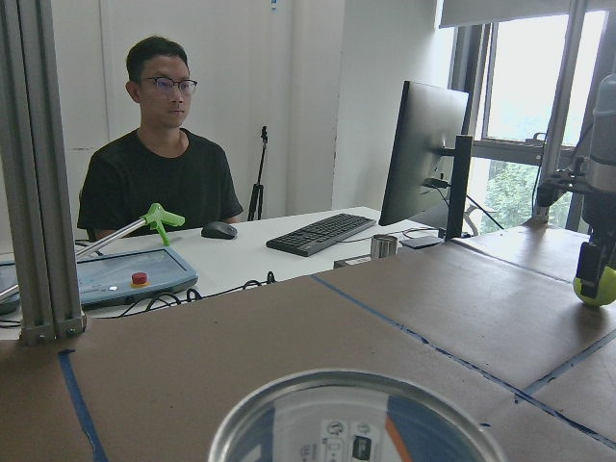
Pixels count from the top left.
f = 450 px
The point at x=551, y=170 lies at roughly 1.176 m from the camera.
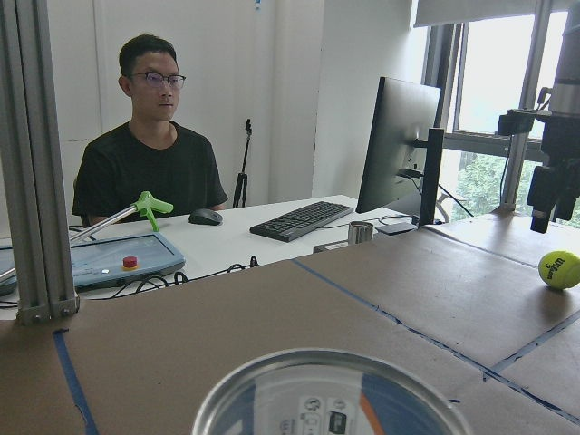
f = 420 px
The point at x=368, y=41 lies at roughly 2.490 m from the camera.
